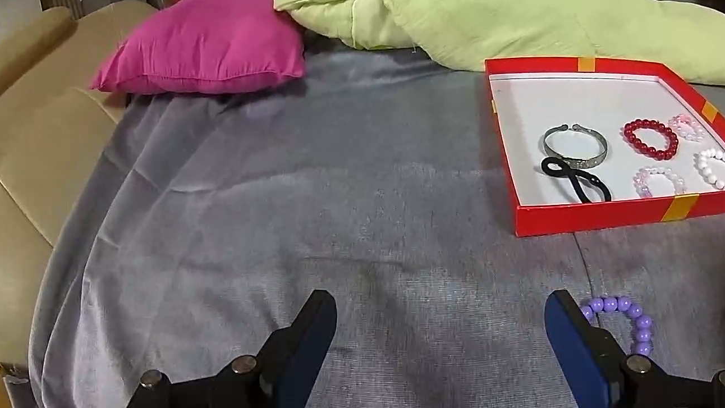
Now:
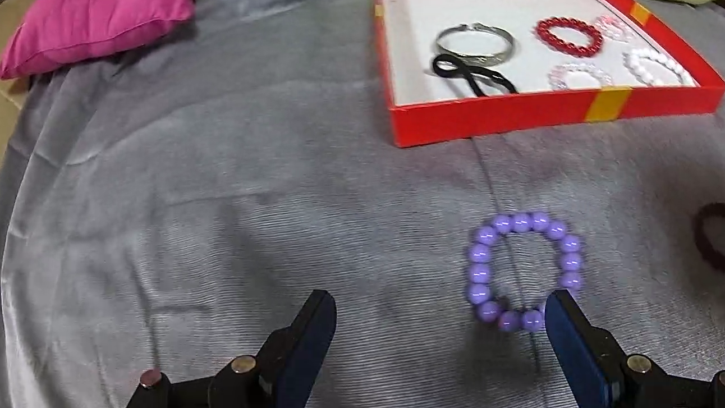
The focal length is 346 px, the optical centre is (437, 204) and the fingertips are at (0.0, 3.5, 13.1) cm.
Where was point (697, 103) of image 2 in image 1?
out of view
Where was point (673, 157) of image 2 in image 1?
out of view
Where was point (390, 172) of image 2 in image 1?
[511, 258]
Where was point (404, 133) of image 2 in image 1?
[524, 227]
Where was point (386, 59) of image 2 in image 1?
[504, 158]
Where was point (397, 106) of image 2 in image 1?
[522, 206]
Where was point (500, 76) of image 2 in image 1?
[596, 179]
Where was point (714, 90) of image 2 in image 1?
out of view
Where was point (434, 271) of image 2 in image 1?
[544, 337]
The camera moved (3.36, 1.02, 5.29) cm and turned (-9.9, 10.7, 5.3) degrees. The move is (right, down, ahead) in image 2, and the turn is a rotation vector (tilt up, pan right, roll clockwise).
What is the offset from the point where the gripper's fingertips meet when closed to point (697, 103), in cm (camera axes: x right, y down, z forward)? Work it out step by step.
Match in image 1: out of view, so can't triangulate
Depth ≈ 20.3 cm
Right of the camera ≈ 20.2 cm
Down from the camera ≈ -7.9 cm
Offset = (right, down, depth) - fingertips = (20.2, -7.9, 20.3) - (0.0, 3.5, 13.1) = (20.2, -11.4, 7.2) cm
Would the fingertips close on that exact spot? no
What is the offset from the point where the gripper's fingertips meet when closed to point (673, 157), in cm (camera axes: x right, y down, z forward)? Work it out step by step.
Match in image 1: out of view, so can't triangulate
Depth ≈ 18.8 cm
Right of the camera ≈ 15.6 cm
Down from the camera ≈ -3.1 cm
Offset = (right, down, depth) - fingertips = (15.6, -3.1, 18.8) - (0.0, 3.5, 13.1) = (15.6, -6.6, 5.7) cm
Would the fingertips close on that exact spot? no
